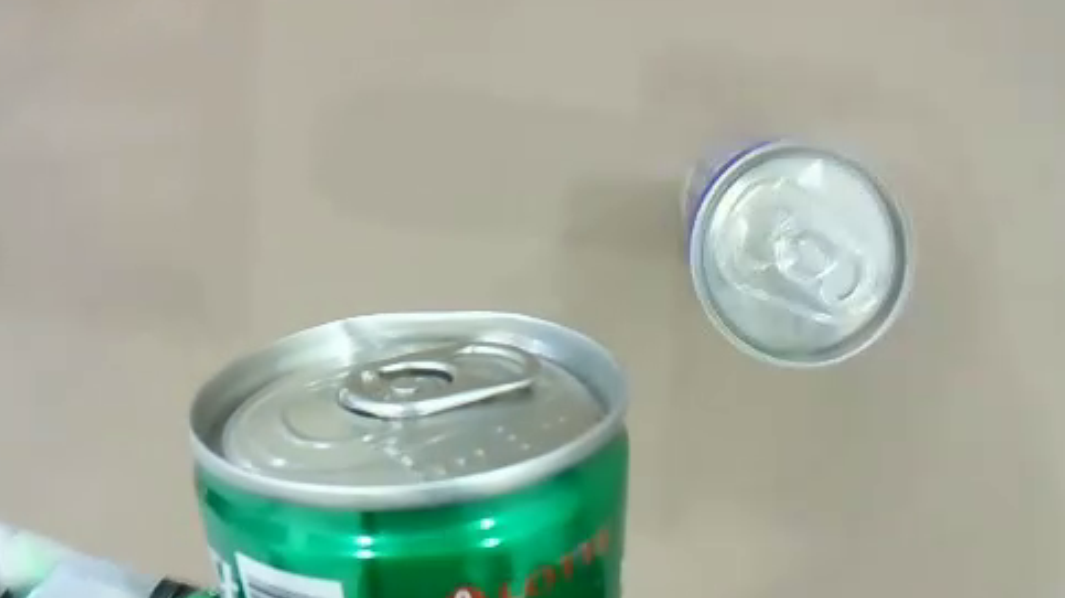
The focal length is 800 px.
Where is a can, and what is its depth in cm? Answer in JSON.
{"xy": [413, 475], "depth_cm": 7.7}
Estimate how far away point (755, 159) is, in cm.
16.7
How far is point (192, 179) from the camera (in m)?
0.343
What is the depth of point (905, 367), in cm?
28.8
